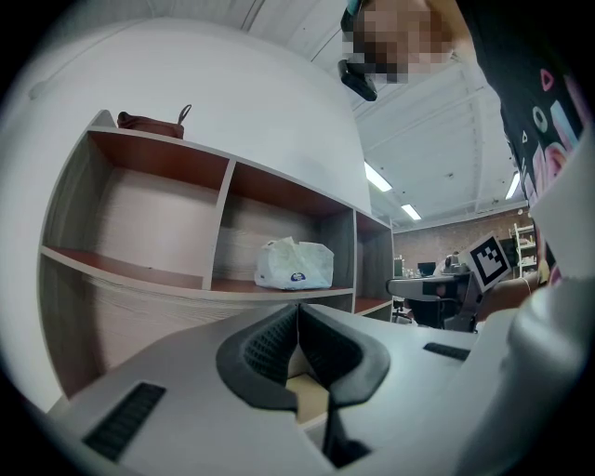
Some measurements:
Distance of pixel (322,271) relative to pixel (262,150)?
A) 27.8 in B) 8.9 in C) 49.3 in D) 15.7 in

D) 15.7 in

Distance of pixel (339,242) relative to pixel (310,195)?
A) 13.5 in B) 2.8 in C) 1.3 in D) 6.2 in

D) 6.2 in

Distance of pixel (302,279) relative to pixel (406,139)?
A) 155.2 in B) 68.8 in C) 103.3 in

C) 103.3 in

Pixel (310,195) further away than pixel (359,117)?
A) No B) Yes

A) No

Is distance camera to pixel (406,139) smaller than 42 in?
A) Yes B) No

B) No

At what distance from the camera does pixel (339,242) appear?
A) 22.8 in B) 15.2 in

B) 15.2 in

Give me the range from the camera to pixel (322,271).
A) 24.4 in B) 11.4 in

B) 11.4 in

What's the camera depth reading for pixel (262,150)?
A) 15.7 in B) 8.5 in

A) 15.7 in

